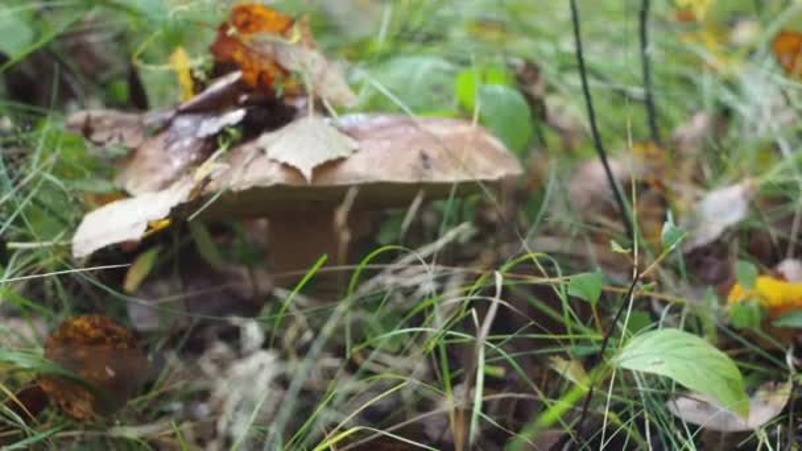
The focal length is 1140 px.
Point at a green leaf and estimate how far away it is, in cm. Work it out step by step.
Location: (687, 365)
Opposite edges: (629, 340), (745, 393)
Size in pixels = √((745 - 629)² + (393 - 340)²) = 128 px
Physical size ≈ 3.7 cm
Distance from the camera = focal length · physical size / size in pixels = 1140 · 3.7 / 128 = 33.0 cm
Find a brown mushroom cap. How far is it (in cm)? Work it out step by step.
Location: (368, 168)
Opposite edges: (205, 191), (505, 149)
Size in pixels = √((505 - 205)² + (191 - 149)²) = 303 px
Physical size ≈ 11.2 cm
Distance from the camera = focal length · physical size / size in pixels = 1140 · 11.2 / 303 = 42.1 cm
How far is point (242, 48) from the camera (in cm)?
45.1
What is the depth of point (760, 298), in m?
0.420
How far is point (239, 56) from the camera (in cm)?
45.3
